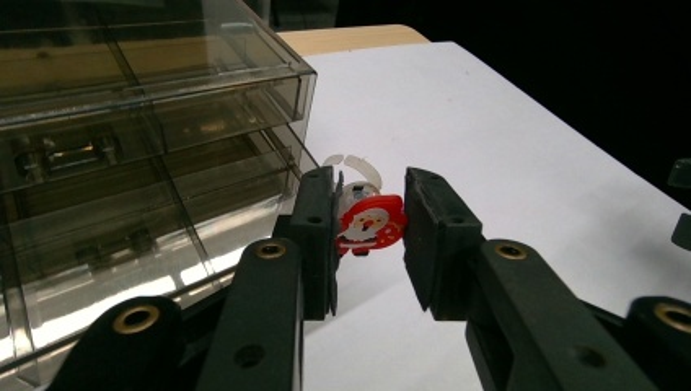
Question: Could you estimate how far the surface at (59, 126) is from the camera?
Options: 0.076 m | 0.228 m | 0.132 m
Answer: 0.132 m

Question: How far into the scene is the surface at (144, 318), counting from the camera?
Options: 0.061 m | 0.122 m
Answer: 0.061 m

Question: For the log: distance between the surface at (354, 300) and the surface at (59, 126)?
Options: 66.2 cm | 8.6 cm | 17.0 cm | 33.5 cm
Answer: 17.0 cm

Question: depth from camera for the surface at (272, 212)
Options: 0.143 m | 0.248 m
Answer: 0.248 m

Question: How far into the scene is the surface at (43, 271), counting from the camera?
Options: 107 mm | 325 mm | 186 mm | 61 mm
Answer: 186 mm

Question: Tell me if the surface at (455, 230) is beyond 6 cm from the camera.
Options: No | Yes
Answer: Yes

